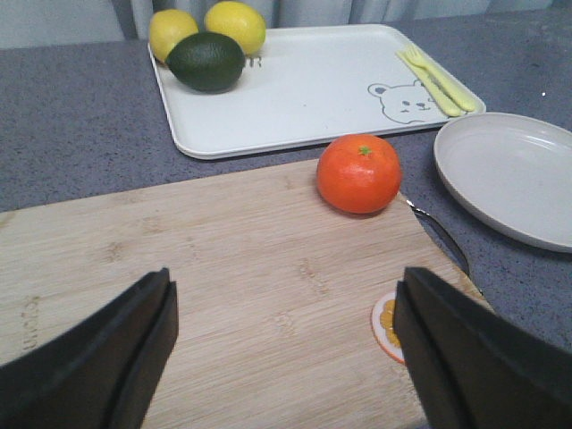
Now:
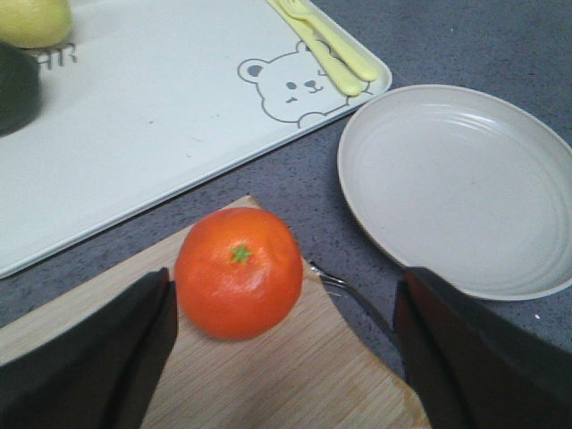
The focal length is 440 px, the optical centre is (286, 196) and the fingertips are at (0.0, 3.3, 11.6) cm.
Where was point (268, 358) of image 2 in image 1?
[368, 232]
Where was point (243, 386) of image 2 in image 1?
[349, 240]
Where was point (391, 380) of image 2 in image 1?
[451, 266]
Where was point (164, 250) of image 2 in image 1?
[305, 165]
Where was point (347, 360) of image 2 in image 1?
[421, 247]
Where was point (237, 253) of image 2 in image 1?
[362, 150]
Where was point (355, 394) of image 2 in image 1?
[424, 264]
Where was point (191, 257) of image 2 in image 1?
[333, 149]
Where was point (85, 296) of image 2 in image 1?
[257, 174]
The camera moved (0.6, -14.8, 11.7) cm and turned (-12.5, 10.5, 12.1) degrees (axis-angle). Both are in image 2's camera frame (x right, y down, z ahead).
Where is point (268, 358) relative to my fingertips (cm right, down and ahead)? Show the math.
Same point in image 1: (368, 232)
Lens distortion: small
Corrected for the turn = (368, 232) rotated by (12.5, -10.5, -12.1) degrees = (283, 127)
Parallax in y = 127 − 358 = -231 px
Pixels from centre = 127 − 196 = -69 px
Depth = (focal length × move down − pixels from centre × move ahead) ÷ parallax = (440 × (-14.8) − (-69) × 11.7) ÷ (-231) = (-6512 − (-807.3)) ÷ (-231) = -5704.7 ÷ (-231) = 24.7 cm
Right of the camera = (x − centre x) × depth ÷ focal length = (268 − 286) × 24.7 ÷ 440 = -1.0 cm
Down from the camera = (y − centre y) × depth ÷ focal length = (358 − 196) × 24.7 ÷ 440 = 9.1 cm
From the fingertips = (right, down, depth) − fingertips = (-1.0, 9.1, 24.7) − (0.0, 3.3, 11.6) = (-1.0, 5.8, 13.1) cm
Would the fingertips close on that exact spot? no
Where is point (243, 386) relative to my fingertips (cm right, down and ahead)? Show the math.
Same point in image 1: (349, 240)
Lens distortion: small
Corrected for the turn = (349, 240) rotated by (12.5, -10.5, -12.1) degrees = (266, 138)
Parallax in y = 138 − 386 = -248 px
Pixels from centre = 138 − 196 = -58 px
Depth = (focal length × move down − pixels from centre × move ahead) ÷ parallax = (440 × (-14.8) − (-58) × 11.7) ÷ (-248) = (-6512 − (-678.6)) ÷ (-248) = -5833.4 ÷ (-248) = 23.5 cm
Right of the camera = (x − centre x) × depth ÷ focal length = (243 − 286) × 23.5 ÷ 440 = -2.3 cm
Down from the camera = (y − centre y) × depth ÷ focal length = (386 − 196) × 23.5 ÷ 440 = 10.1 cm
From the fingertips = (right, down, depth) − fingertips = (-2.3, 10.1, 23.5) − (0.0, 3.3, 11.6) = (-2.3, 6.8, 11.9) cm
Would the fingertips close on that exact spot? no
